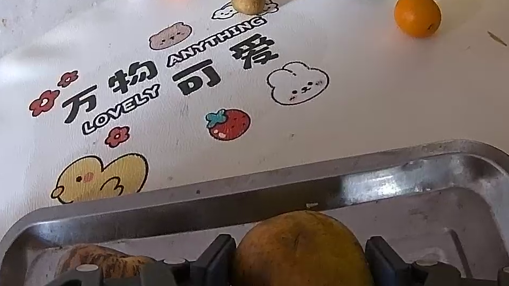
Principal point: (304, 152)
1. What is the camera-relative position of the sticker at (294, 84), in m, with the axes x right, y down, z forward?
(-0.004, -0.044, 0.263)
